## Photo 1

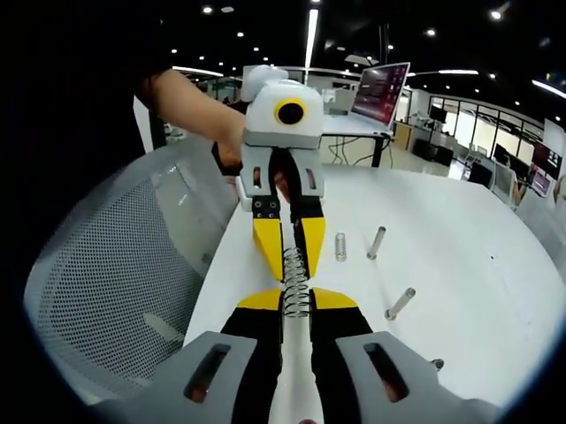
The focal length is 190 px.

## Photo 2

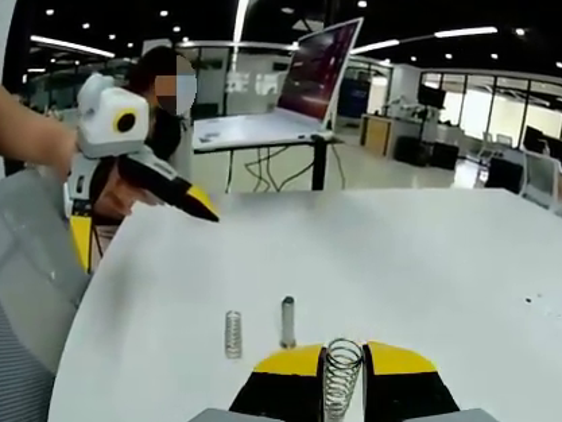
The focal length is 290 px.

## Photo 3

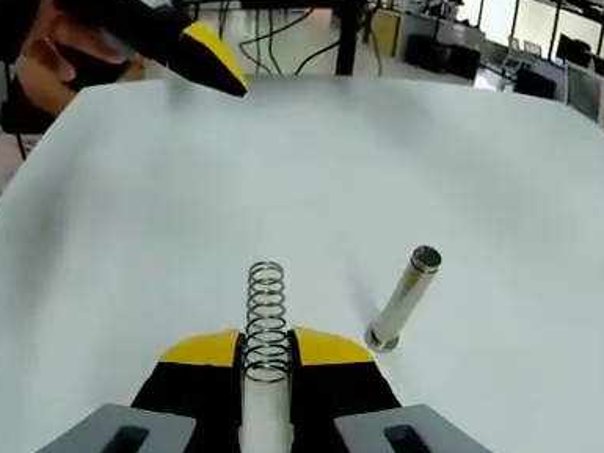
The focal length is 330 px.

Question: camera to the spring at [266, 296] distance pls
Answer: 16.3 cm

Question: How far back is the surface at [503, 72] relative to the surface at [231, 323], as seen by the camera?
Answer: 413.1 cm

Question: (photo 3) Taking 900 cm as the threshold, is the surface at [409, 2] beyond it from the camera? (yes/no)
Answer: no

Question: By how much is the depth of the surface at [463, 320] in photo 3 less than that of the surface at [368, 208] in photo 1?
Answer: 23.6 cm

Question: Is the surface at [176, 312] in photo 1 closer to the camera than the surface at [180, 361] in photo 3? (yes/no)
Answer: no

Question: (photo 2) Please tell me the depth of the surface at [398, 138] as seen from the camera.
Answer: 466.3 cm

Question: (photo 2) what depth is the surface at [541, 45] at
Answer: 257.7 cm

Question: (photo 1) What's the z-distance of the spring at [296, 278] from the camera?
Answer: 12.7 cm

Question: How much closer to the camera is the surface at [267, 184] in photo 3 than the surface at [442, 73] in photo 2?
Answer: 473.0 cm

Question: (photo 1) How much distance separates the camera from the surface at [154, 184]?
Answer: 22.1 cm

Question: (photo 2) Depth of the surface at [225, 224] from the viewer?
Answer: 49.9 cm

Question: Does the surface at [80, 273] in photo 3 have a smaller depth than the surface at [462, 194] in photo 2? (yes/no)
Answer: yes

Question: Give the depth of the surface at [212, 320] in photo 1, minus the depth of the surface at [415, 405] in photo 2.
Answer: 12.1 cm

